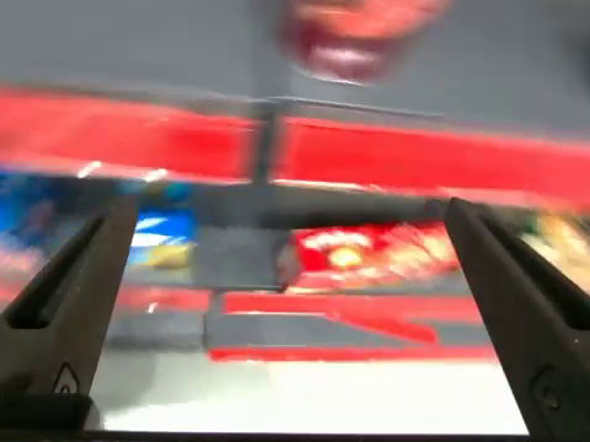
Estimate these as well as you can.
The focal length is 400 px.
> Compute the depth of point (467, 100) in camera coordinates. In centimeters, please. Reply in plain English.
In camera coordinates, point (467, 100) has a depth of 25.4 cm.
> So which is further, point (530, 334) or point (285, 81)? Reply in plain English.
Of point (530, 334) and point (285, 81), the camera is farther from point (285, 81).
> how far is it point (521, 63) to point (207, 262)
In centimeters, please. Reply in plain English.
As the crow flies, point (521, 63) to point (207, 262) is 45.3 cm.
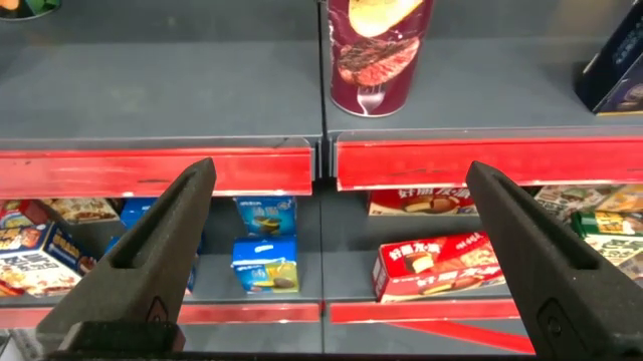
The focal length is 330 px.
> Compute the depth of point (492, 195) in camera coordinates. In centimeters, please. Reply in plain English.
In camera coordinates, point (492, 195) has a depth of 10.6 cm.
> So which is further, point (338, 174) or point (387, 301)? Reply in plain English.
Of point (338, 174) and point (387, 301), the camera is farther from point (387, 301).
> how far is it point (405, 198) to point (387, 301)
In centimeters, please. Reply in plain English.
As the crow flies, point (405, 198) to point (387, 301) is 19.5 cm.
